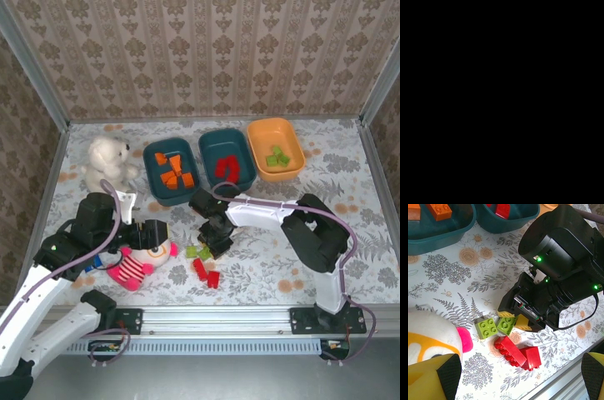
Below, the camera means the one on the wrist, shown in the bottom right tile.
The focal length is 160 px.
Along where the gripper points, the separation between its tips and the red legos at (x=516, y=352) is 16.1 cm.
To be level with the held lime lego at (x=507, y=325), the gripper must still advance 20.5 cm.
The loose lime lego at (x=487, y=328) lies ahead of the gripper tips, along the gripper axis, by 17.6 cm.
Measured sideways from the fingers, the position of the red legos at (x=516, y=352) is 0.5 cm left.
